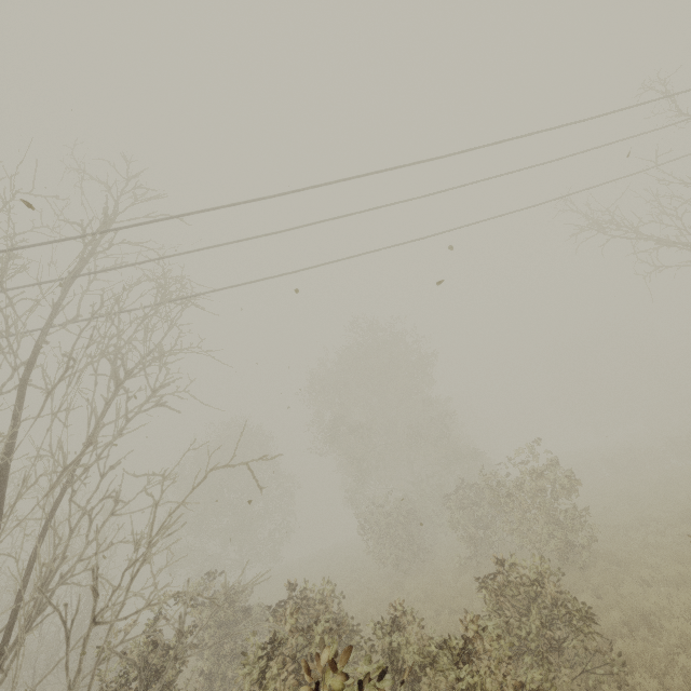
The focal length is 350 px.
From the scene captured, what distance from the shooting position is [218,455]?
32.6 meters

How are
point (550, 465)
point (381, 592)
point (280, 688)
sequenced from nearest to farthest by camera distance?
point (280, 688), point (550, 465), point (381, 592)

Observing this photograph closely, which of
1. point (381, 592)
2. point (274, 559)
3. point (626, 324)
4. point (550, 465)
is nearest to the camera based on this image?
point (550, 465)

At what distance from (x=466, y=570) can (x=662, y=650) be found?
878 cm

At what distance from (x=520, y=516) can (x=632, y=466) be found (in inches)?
735

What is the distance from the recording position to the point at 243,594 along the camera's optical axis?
14.2 meters

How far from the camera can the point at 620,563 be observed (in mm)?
10305

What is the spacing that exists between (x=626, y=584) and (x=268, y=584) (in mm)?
28200

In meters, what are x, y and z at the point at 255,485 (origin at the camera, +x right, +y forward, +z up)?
(-8.08, 30.97, -12.53)

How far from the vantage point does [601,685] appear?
6125mm

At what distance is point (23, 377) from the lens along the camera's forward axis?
6723 mm

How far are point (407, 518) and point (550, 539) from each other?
7.41 metres

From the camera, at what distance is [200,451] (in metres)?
31.2

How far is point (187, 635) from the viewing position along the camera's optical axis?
25.2 feet

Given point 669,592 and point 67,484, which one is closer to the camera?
point 67,484

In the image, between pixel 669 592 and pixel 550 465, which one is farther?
pixel 550 465

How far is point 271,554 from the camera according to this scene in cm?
3209

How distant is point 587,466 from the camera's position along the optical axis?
28.7 meters

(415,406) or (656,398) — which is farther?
(656,398)

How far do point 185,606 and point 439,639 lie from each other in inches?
188
